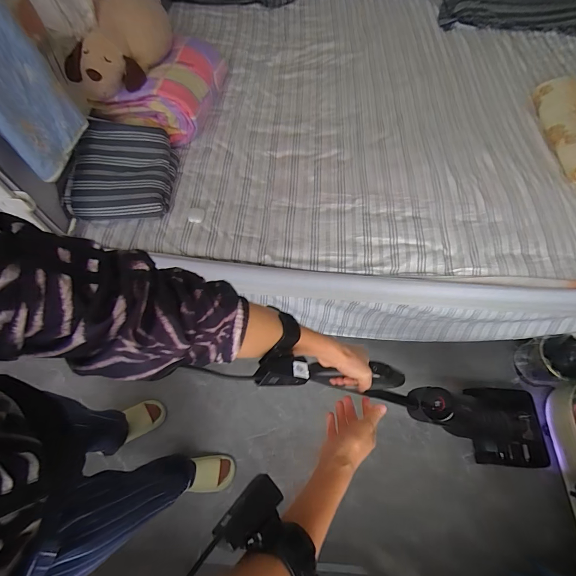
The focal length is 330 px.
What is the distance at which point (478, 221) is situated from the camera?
1.00 metres

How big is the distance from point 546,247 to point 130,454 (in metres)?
1.53

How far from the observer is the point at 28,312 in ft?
0.69

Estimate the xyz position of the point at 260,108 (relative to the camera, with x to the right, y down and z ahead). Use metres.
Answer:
(-0.104, -0.674, 1.229)

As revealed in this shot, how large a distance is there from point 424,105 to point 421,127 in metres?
0.12

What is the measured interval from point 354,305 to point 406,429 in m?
0.54

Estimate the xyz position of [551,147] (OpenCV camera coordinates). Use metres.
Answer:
(0.904, -0.484, 1.123)

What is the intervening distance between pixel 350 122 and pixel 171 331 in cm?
119.4

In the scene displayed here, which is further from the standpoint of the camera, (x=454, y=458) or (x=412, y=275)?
(x=454, y=458)

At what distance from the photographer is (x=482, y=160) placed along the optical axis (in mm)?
1102

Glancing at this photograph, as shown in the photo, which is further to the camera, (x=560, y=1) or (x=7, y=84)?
(x=560, y=1)

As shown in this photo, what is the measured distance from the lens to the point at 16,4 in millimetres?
775

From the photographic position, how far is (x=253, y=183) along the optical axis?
1055mm

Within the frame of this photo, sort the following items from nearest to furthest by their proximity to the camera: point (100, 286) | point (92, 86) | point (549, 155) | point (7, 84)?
point (100, 286), point (7, 84), point (92, 86), point (549, 155)

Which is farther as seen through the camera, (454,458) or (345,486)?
(454,458)

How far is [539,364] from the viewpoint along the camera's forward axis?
118.5 cm

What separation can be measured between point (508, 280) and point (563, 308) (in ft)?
0.62

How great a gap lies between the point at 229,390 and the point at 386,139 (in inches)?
43.73

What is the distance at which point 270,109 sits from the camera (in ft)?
4.04

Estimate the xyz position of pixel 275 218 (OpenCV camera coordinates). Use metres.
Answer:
(-0.040, -0.214, 1.007)

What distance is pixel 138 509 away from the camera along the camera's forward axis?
63.3cm

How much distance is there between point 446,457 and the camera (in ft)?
3.88

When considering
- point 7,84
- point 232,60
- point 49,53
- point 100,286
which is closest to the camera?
point 100,286
